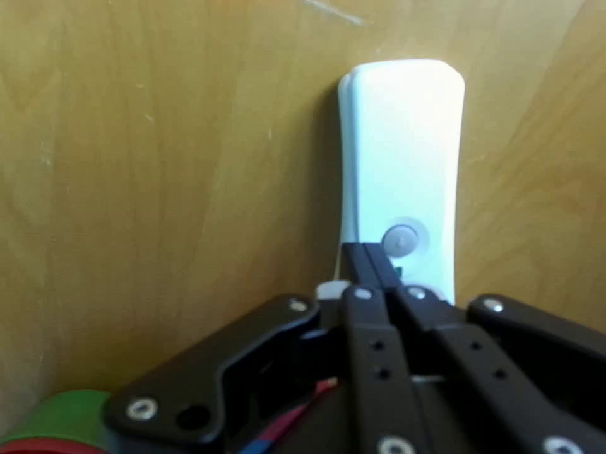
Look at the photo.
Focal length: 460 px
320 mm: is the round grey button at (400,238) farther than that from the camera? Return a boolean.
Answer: False
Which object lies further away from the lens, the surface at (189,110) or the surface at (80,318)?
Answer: surface at (80,318)
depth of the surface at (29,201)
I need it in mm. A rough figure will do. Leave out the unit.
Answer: 229
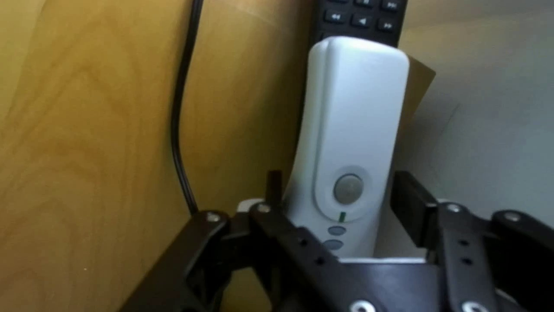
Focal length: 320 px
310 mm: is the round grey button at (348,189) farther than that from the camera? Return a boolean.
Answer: False
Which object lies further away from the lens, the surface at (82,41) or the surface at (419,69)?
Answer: surface at (419,69)
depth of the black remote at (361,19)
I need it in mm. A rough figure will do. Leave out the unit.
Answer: 163
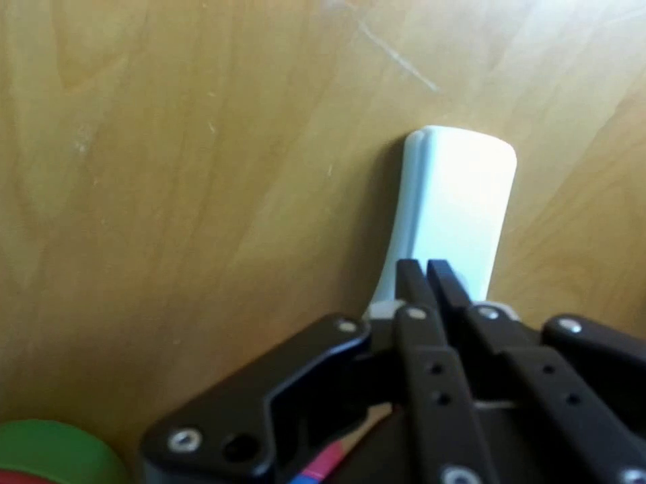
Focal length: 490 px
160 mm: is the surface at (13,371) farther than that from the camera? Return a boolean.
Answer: True
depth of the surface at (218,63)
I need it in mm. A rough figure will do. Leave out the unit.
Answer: 212
